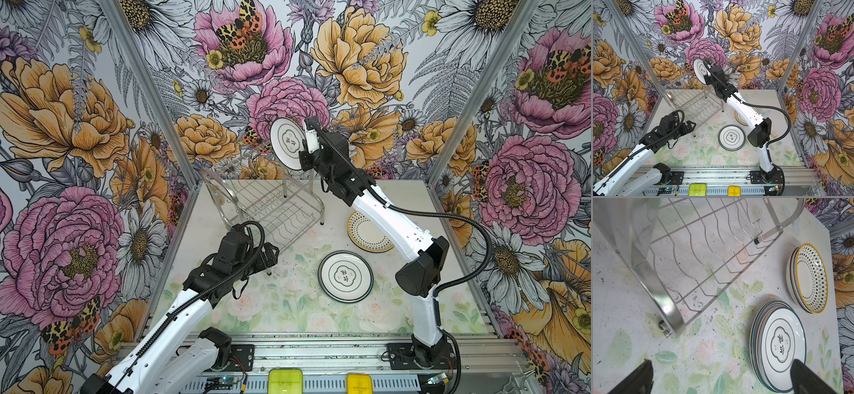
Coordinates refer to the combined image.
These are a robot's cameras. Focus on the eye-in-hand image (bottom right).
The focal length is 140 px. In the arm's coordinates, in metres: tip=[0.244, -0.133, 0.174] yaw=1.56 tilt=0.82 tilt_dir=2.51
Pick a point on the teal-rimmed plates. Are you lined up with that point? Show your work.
Teal-rimmed plates: pixel (781, 348)
Going straight down, the gripper lands at: (670, 336)
Offset right in the picture ~ 0.265 m
Offset up in the picture ~ -0.044 m
Picture right, in the arm's axes = (cos(yaw), sin(yaw)) = (cos(1.56), sin(1.56)) = (0.011, 1.000)
Picture up, in the arm's axes = (-sin(yaw), cos(yaw)) = (-1.000, 0.011)
Move = offset right * picture right + offset up * picture up = 0.265 * (0.011, 1.000) + (-0.044) * (-1.000, 0.011) = (0.047, 0.265) m
Goal = tip + move = (0.244, -0.133) + (0.047, 0.265) = (0.291, 0.132) m
Distance to move = sqrt(0.047**2 + 0.265**2) = 0.269 m
Lined up (within 0.02 m)? 0.269 >= 0.02, so no
